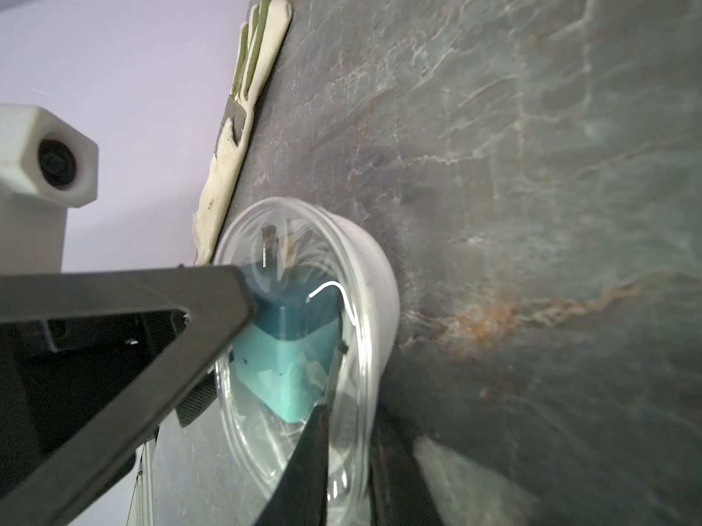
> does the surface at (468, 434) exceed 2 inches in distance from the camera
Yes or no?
Yes.
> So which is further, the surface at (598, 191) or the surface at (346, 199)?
The surface at (346, 199).
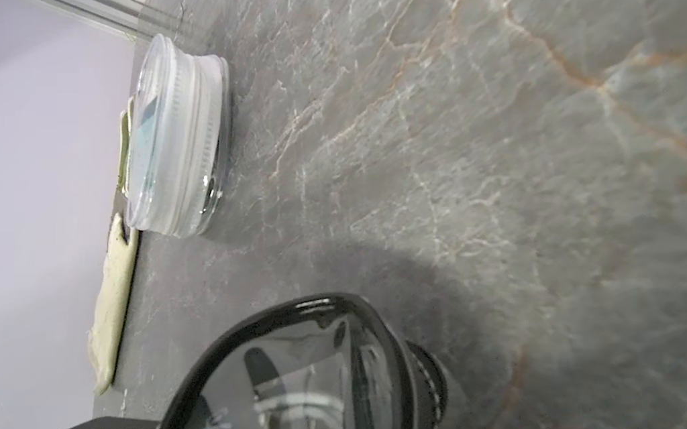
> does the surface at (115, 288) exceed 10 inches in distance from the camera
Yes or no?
Yes.
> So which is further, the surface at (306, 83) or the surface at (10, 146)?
The surface at (10, 146).
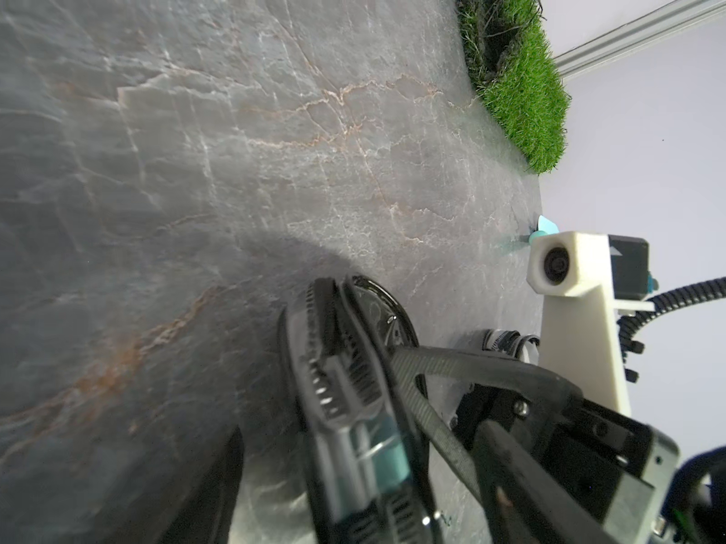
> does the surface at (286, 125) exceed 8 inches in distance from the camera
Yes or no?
No.
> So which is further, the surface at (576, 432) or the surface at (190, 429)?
The surface at (576, 432).
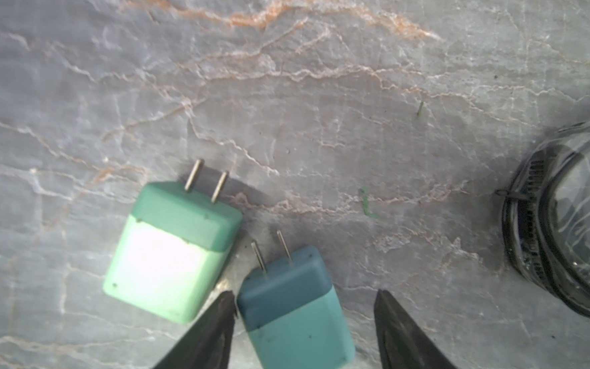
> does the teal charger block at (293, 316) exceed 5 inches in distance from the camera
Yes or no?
No.
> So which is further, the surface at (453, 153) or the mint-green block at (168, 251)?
The surface at (453, 153).
